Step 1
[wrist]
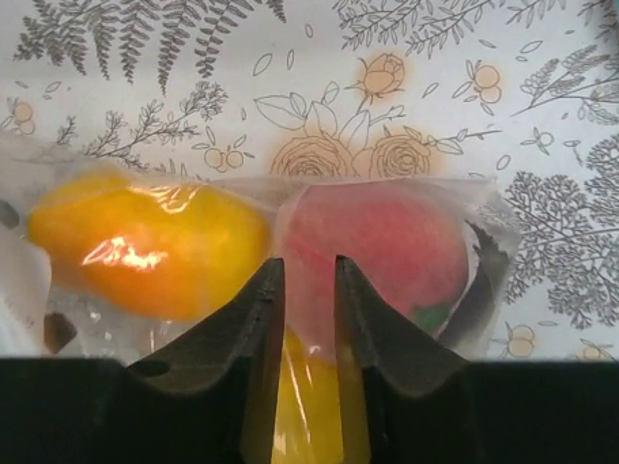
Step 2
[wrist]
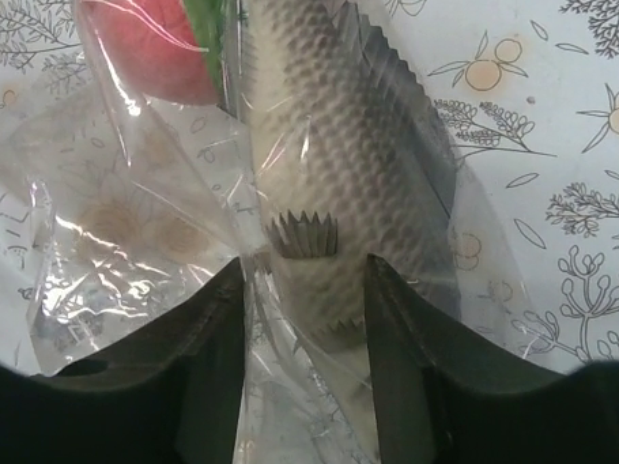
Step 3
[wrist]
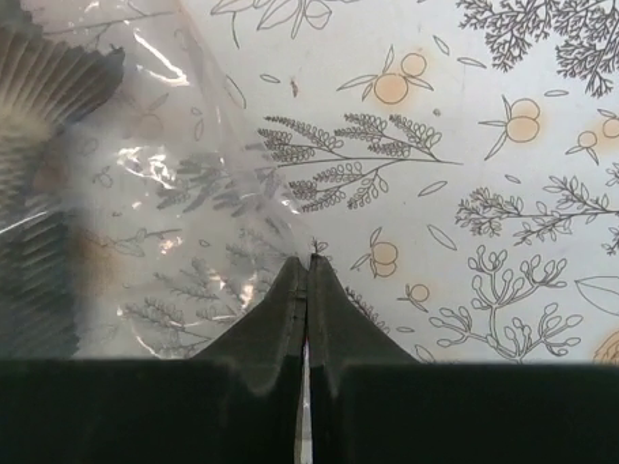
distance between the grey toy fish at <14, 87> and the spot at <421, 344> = 174 mm
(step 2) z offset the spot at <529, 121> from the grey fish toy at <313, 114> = 34 mm
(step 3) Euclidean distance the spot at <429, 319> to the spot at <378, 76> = 92 mm
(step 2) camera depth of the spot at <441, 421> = 62 mm
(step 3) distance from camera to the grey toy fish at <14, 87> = 181 mm
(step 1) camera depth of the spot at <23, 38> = 263 mm
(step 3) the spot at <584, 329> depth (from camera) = 199 mm
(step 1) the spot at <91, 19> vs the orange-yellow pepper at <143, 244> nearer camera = The orange-yellow pepper at <143, 244>
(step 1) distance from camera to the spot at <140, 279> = 208 mm
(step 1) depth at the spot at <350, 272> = 130 mm
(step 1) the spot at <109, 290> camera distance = 214 mm
